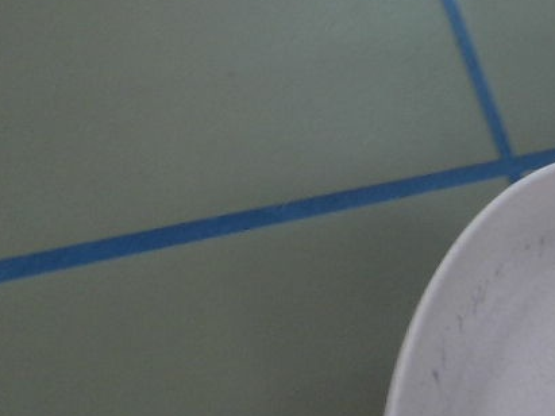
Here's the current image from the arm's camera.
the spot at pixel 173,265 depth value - 29.5 centimeters.
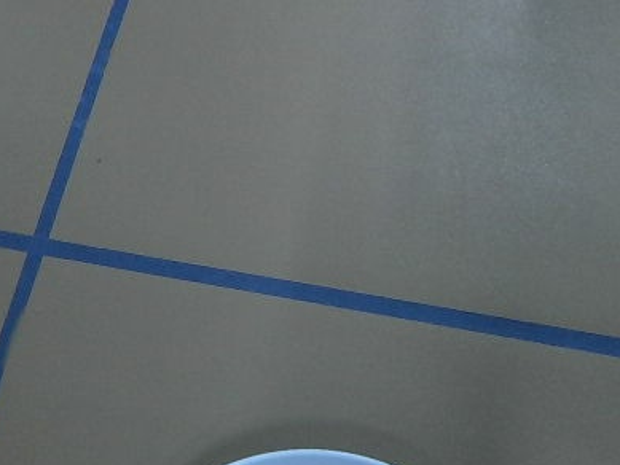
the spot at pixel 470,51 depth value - 43.4 centimeters.
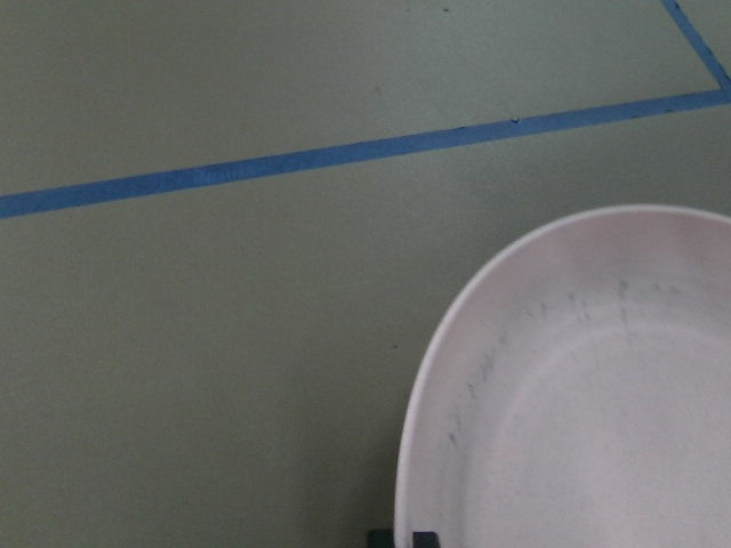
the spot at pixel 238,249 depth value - 20.8 centimeters.
